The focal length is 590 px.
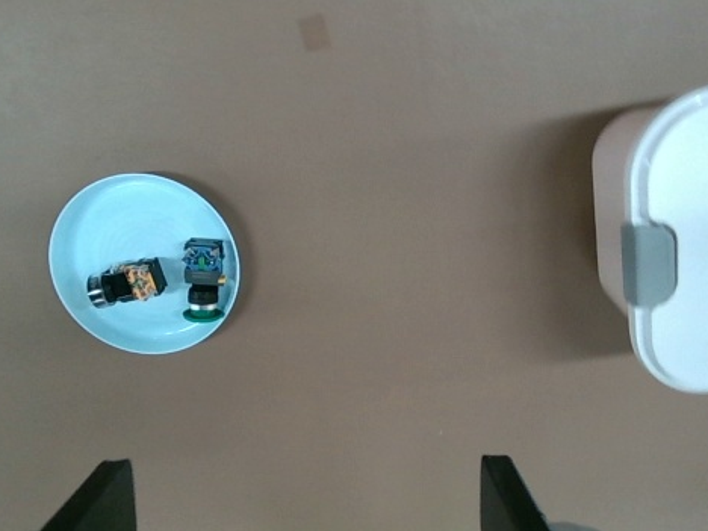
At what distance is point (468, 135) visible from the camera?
55.6 centimetres

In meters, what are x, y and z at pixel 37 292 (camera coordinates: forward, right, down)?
(0.598, -0.327, 0.028)

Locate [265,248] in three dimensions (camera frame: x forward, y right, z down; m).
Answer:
(0.587, -0.089, -0.017)

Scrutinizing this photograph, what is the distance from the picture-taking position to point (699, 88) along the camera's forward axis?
1.788 feet

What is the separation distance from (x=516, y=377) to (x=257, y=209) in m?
0.33

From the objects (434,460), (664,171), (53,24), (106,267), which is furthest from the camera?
(434,460)

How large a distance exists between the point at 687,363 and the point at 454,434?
266mm

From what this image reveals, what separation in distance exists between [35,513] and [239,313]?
1.153ft

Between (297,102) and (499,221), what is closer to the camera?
(297,102)

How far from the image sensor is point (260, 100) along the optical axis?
0.54m

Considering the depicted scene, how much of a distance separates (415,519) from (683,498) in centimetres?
30.9

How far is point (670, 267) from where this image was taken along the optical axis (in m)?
0.44

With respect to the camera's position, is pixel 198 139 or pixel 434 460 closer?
pixel 198 139

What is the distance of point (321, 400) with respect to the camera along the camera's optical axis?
638 mm

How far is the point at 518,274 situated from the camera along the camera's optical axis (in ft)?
1.96

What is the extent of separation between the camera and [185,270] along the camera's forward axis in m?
0.56

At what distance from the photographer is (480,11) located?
20.59 inches

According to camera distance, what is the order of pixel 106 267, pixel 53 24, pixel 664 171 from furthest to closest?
pixel 106 267, pixel 53 24, pixel 664 171

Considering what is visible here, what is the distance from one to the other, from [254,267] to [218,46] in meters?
0.21

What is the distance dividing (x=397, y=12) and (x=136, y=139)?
271 mm

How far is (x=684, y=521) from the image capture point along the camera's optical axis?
2.270 feet

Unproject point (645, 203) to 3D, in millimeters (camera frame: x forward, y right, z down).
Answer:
(426, 212, -45)

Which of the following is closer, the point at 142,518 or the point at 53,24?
the point at 53,24
